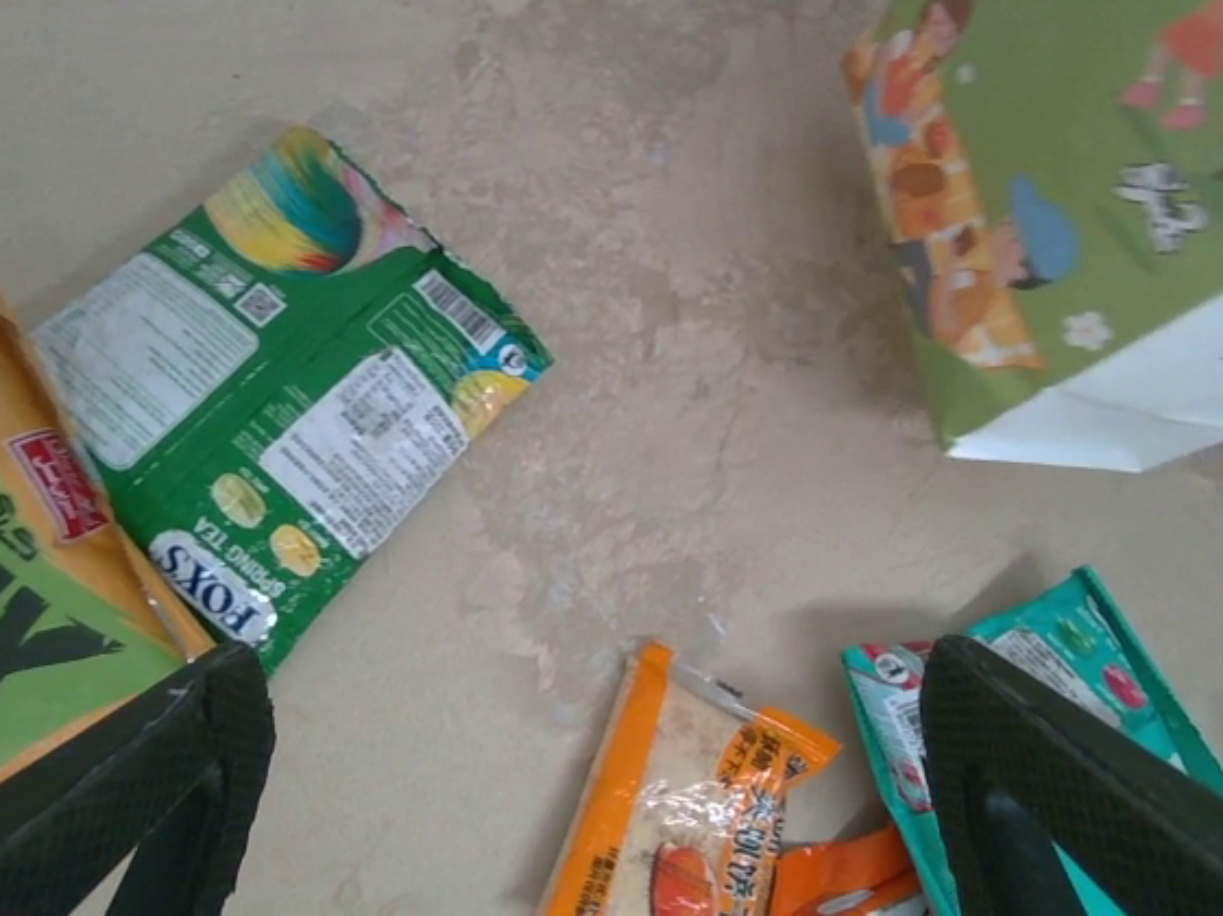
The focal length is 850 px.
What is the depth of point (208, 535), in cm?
25.9
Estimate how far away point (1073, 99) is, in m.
0.27
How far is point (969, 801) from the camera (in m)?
0.08
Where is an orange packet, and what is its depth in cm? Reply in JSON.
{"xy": [681, 818], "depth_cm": 27.9}
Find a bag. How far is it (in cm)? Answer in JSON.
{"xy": [1067, 86], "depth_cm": 26.7}
